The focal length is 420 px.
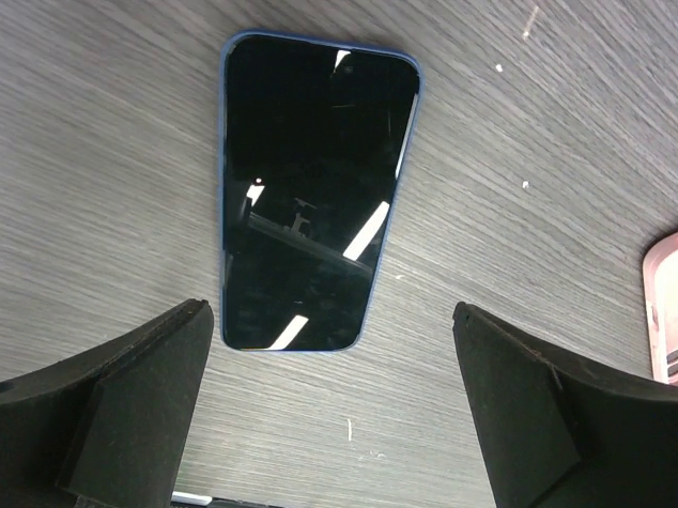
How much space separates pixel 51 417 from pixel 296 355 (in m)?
0.167

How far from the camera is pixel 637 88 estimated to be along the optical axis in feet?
0.570

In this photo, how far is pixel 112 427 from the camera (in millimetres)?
83

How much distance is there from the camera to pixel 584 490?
73 mm

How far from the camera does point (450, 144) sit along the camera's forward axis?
0.175 meters

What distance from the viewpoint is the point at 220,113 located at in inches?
5.76

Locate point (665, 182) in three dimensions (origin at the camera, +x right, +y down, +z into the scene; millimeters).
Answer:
(161, -35, 203)

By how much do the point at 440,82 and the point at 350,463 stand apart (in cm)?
25.5

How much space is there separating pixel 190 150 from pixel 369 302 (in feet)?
0.346

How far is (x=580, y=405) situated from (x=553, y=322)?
0.196 metres

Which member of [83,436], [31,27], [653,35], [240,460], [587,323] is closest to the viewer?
[83,436]

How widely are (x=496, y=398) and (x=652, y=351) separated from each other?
9.60 inches

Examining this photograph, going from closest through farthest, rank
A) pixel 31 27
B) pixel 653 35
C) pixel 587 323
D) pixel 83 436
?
pixel 83 436
pixel 31 27
pixel 653 35
pixel 587 323

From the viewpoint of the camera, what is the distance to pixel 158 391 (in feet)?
0.341

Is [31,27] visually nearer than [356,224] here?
Yes

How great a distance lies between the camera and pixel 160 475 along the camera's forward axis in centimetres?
10.5

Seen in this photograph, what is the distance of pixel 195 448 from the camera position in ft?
0.851

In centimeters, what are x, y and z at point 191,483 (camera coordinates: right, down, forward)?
(-9.9, 15.5, 27.9)

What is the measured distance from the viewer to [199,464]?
10.58 inches

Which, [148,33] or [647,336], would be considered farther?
[647,336]

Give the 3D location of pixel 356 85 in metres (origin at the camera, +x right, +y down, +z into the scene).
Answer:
(0.006, -0.059, 0.147)

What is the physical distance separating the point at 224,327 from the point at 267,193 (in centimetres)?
7.4

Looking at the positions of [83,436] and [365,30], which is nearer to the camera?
[83,436]
